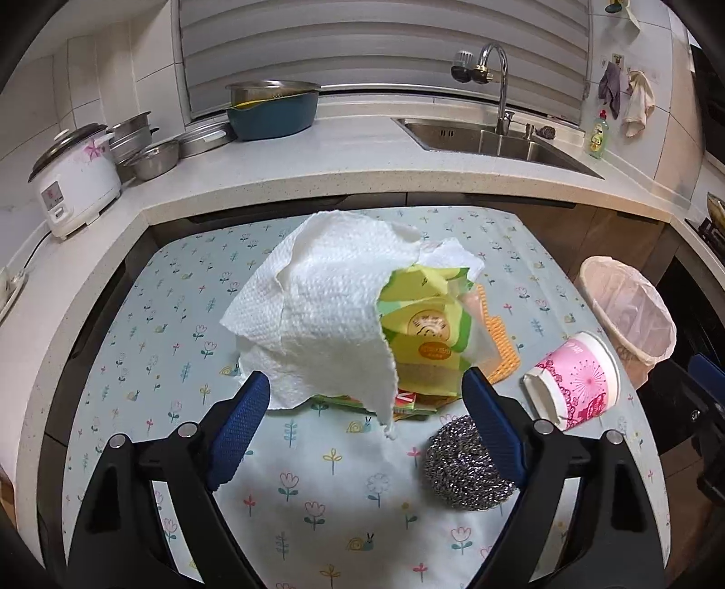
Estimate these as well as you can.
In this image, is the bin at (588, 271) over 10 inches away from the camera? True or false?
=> true
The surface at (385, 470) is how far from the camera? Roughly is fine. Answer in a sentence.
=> Measured from the camera, the surface at (385, 470) is 7 inches away.
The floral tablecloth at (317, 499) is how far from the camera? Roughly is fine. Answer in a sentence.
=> Looking through the camera, the floral tablecloth at (317, 499) is about 7 inches away.
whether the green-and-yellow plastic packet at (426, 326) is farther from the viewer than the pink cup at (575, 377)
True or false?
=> false
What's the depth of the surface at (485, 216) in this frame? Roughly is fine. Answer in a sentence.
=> The distance from the camera to the surface at (485, 216) comes out to 17 inches.
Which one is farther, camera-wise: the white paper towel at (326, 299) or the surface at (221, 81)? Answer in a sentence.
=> Comparing the surface at (221, 81) and the white paper towel at (326, 299), the more distant object is the surface at (221, 81).
